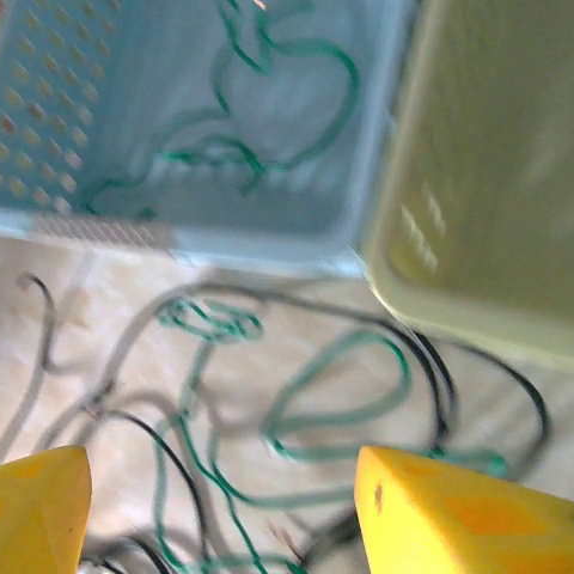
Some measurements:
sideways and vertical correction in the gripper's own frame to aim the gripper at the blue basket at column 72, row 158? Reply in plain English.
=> The in-plane displacement from the gripper axis to the blue basket at column 72, row 158 amounts to 91 mm to the left and 21 mm up.
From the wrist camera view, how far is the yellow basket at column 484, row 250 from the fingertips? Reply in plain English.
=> Right now, the yellow basket at column 484, row 250 is 153 mm from the gripper tips.
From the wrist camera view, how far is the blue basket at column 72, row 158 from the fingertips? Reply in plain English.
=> Right now, the blue basket at column 72, row 158 is 245 mm from the gripper tips.
